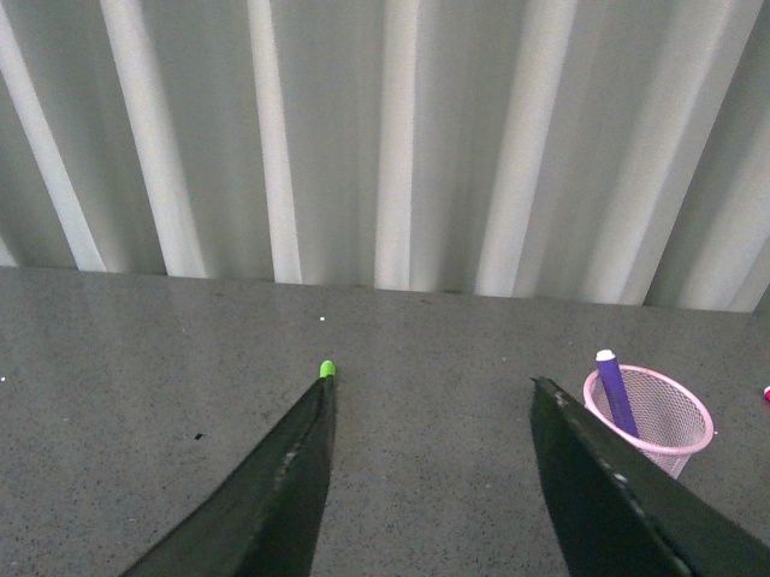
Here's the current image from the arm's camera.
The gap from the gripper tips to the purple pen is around 326 millimeters.
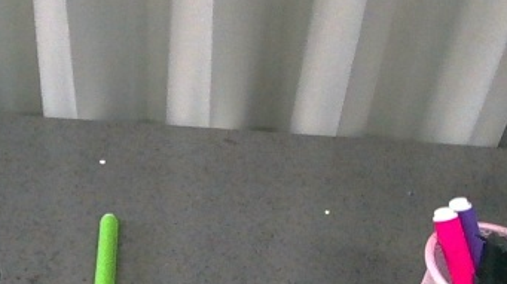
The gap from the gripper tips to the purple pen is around 317 millimeters.
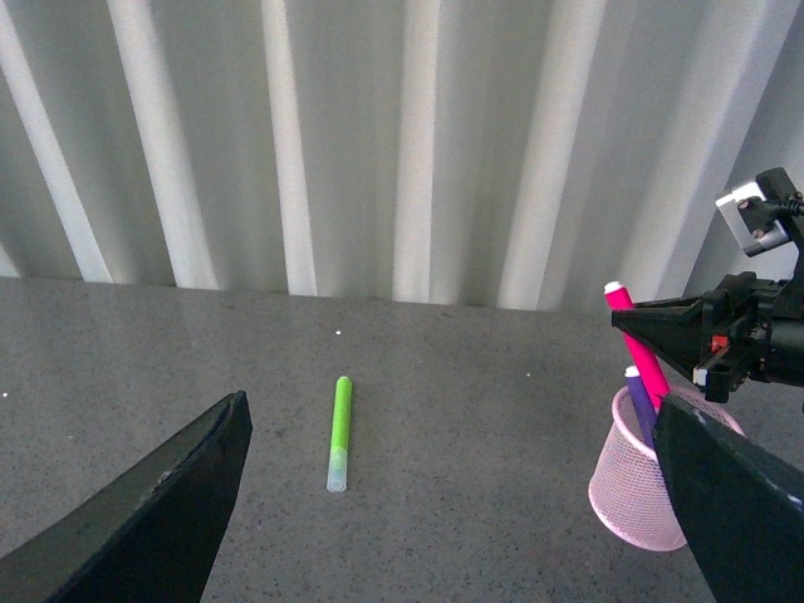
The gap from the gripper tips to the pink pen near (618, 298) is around 269 millimeters.
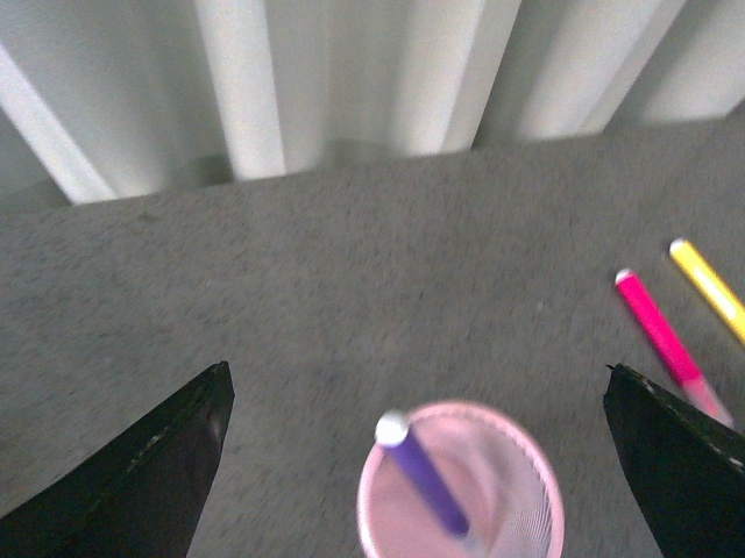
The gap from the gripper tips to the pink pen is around 348 millimeters.
